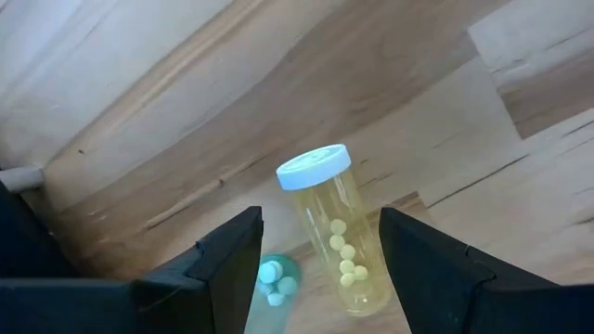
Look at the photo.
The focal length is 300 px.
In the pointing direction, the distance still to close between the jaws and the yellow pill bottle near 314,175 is 0.005 meters.
